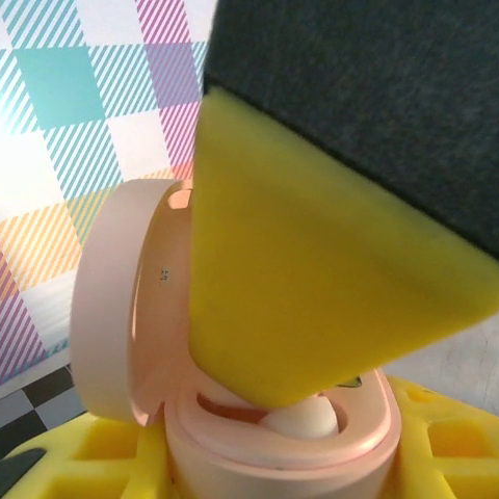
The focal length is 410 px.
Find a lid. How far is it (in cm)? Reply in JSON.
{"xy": [128, 321], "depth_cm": 4.8}
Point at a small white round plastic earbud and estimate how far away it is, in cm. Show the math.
Pixel: (309, 420)
Edge pixels: (266, 427), (335, 413)
Span in pixels = √((335 - 266)² + (427 - 413)²) = 70 px
True span ≈ 1.0 cm
Distance from the camera = focal length × true span / span in pixels = 410 × 1.0 / 70 = 5.9 cm
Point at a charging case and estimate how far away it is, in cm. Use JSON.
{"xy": [135, 373], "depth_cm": 5.2}
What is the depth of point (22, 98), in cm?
46.2
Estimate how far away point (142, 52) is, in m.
0.57
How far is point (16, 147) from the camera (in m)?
0.47
